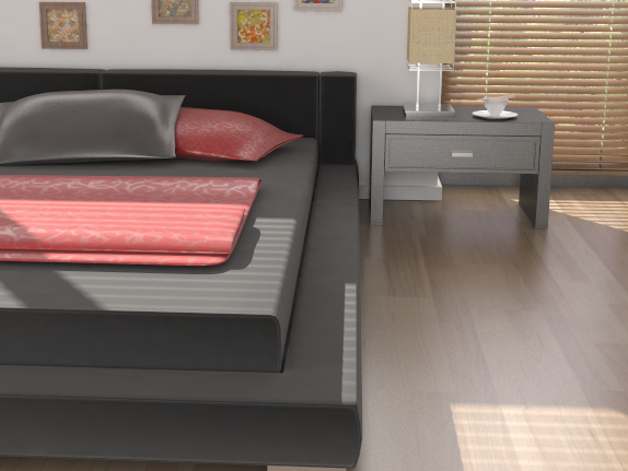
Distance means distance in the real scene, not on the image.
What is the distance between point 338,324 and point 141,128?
147 cm

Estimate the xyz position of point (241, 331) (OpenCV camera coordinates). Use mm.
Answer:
(-153, 201, 2039)

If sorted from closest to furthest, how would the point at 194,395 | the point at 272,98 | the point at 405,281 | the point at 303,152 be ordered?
the point at 194,395
the point at 405,281
the point at 303,152
the point at 272,98

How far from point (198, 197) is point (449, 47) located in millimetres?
1417

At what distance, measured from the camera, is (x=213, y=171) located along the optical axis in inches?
133

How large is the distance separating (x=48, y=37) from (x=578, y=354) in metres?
2.68

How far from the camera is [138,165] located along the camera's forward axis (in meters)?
3.46

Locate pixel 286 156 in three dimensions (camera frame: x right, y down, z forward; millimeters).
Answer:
(-105, -297, 3638)

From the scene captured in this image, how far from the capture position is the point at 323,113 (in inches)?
159

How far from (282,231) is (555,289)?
102 centimetres

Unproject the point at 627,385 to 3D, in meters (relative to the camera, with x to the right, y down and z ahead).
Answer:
(0.78, 0.37, 2.46)

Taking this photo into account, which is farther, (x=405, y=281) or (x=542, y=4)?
(x=542, y=4)

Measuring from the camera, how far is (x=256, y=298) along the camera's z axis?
2133 mm

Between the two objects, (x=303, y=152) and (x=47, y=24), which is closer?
(x=303, y=152)

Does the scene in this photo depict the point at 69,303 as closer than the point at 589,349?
Yes

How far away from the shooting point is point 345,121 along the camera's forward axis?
159 inches

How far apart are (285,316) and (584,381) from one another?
84 centimetres

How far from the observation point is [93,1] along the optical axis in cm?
412

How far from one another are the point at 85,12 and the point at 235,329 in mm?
2529

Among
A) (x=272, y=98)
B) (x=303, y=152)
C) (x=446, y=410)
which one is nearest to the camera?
(x=446, y=410)

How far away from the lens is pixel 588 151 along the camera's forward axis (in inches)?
177

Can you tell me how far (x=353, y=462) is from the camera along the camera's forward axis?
1944 mm

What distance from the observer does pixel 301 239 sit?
2793 mm
